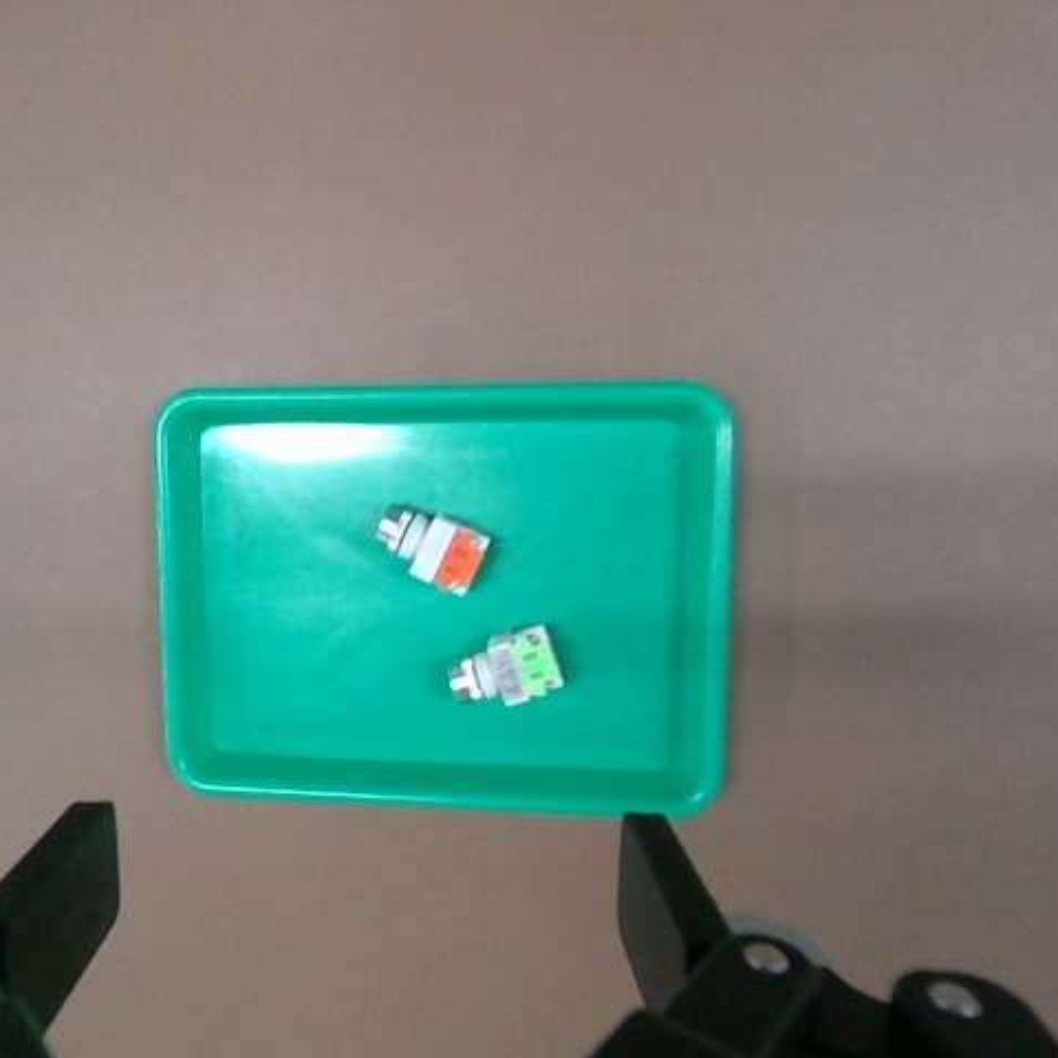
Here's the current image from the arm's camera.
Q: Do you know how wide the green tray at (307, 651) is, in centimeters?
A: Approximately 33.8 centimeters.
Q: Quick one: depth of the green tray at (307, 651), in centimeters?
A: About 54.3 centimeters from the camera.
